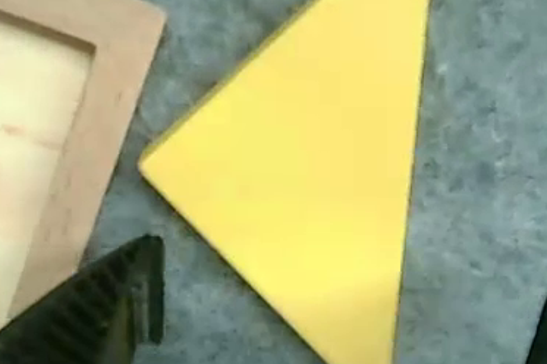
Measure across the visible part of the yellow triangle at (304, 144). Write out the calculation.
Physical size ~ 4.4 cm
Edges: (167, 130), (413, 156)
Apparent size = sqrt((413 - 167)**2 + (156 - 130)**2) = 247 px
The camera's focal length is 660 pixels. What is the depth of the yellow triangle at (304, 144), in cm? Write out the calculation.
Distance = focal length * physical size / apparent size = 660 * 4.4 / 247 = 11.8 cm
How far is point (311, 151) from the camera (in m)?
0.117
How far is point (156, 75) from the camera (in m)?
0.124
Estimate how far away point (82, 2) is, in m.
0.112
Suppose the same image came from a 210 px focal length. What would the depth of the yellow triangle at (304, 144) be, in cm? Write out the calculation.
Distance = focal length * physical size / apparent size = 210 * 4.4 / 247 = 3.7 cm
